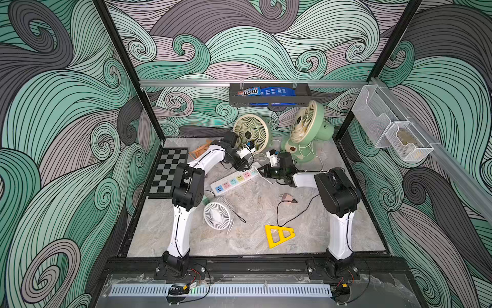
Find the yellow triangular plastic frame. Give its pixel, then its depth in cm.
(271, 244), 80.7 cm
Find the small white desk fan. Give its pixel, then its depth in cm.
(218, 213), 79.8 cm
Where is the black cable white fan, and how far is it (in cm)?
(218, 212), 79.6 cm
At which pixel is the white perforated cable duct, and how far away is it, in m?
(157, 290), 0.709 m
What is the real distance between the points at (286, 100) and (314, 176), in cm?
46.1
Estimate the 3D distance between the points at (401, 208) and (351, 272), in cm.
34.9
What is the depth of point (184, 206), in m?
0.60
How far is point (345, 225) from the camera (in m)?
0.58
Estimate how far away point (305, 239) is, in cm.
82.5
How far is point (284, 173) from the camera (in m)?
0.83
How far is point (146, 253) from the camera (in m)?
0.79
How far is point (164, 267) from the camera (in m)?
0.68
